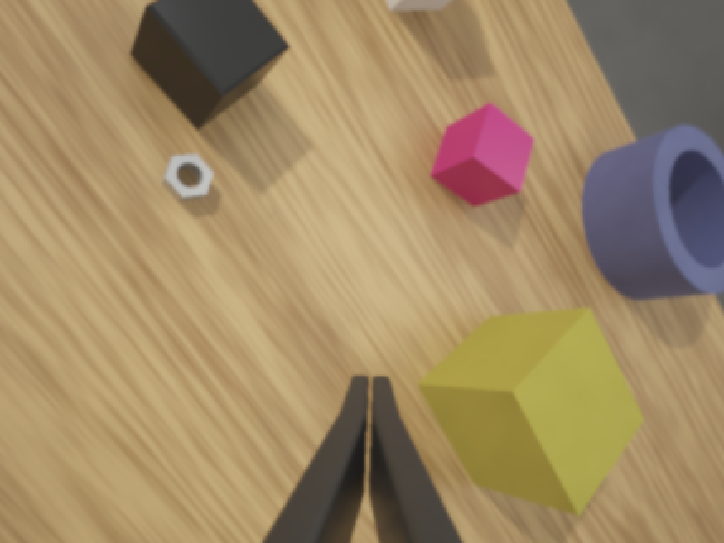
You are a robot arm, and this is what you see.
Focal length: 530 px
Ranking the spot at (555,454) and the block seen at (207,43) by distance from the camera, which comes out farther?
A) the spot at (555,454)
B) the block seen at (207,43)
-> A)
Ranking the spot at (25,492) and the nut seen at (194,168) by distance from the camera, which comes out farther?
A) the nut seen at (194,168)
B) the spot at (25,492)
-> A)
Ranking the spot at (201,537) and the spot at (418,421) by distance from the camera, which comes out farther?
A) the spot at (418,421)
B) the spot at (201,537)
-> A)
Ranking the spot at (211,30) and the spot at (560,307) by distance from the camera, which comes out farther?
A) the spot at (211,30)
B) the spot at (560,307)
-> B)
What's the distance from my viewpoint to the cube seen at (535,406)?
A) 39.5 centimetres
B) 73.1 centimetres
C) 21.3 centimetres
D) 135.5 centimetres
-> C)
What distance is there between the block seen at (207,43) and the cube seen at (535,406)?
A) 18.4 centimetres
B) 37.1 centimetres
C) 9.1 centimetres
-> A)
